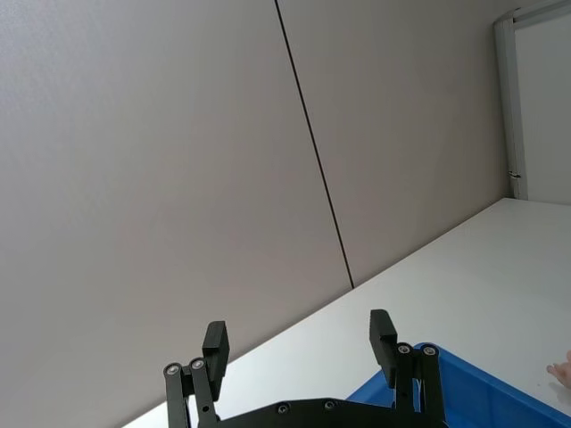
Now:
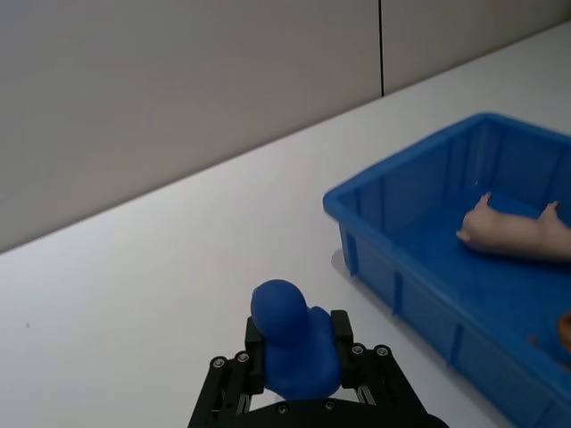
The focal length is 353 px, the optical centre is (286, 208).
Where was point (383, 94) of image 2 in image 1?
[353, 286]
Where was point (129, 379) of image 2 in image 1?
out of view
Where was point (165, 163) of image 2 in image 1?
[158, 385]
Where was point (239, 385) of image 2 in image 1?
on the gripper
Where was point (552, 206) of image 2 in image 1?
out of view
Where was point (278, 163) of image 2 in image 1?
[261, 376]
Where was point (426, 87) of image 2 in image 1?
[389, 277]
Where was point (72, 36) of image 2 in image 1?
[84, 298]
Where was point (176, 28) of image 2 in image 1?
[167, 274]
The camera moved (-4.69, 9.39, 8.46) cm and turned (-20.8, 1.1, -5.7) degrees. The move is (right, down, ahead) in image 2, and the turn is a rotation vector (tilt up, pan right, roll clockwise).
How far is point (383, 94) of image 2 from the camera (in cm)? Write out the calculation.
In image 1: (353, 286)
Lens distortion: small
With the camera's turn undone = (353, 286) rotated by (20.8, -1.1, 5.7) degrees = (343, 162)
Parallax in y = 162 − 94 = 68 px
Pixels from centre = 162 − 208 = -46 px
Depth = (focal length × move down − pixels from centre × move ahead) / parallax = (353 × 9.39 − (-46) × 8.46) / 68 = (3314.67 − (-389.16)) / 68 = 3703.83 / 68 = 54.5 cm
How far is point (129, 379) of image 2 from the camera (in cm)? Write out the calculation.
In image 1: out of view, so can't triangulate
Depth by eye ≈ 24.0 cm
